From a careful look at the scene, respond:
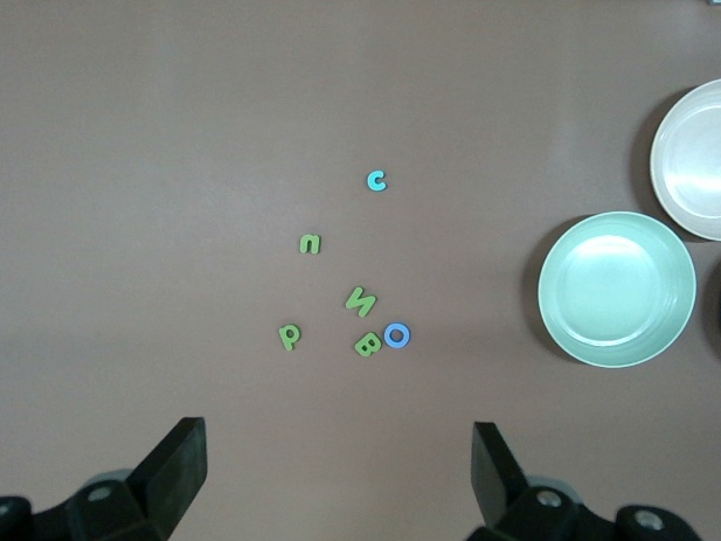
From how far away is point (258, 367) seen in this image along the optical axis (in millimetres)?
606

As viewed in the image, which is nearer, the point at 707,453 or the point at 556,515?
the point at 556,515

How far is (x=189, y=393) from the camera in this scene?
61.2 centimetres

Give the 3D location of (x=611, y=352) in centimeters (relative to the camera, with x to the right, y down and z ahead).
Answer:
(32.5, 10.6, 57.7)

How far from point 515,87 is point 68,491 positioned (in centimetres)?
80.8

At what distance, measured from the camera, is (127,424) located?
2.026 feet

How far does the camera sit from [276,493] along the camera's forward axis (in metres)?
0.619

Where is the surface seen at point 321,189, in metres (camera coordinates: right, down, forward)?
(-0.049, -0.104, 0.584)

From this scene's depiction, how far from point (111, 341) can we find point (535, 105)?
0.635 meters

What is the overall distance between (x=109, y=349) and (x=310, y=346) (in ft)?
0.890

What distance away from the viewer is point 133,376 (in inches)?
24.09

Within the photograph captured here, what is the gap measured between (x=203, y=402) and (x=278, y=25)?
50.0 cm

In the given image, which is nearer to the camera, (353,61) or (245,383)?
(353,61)

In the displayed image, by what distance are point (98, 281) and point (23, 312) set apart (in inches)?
4.42

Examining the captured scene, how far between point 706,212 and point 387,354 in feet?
1.472

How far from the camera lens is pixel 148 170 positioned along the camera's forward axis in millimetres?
588

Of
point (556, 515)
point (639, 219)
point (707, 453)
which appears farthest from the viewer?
point (707, 453)

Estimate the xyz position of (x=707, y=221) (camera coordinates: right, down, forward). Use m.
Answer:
(0.443, -0.063, 0.565)

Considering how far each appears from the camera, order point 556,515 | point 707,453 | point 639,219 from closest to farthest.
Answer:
point 556,515 → point 639,219 → point 707,453

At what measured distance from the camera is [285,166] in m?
0.582

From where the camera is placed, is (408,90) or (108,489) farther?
(408,90)

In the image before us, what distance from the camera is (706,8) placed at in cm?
55.2

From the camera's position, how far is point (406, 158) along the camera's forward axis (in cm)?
57.7
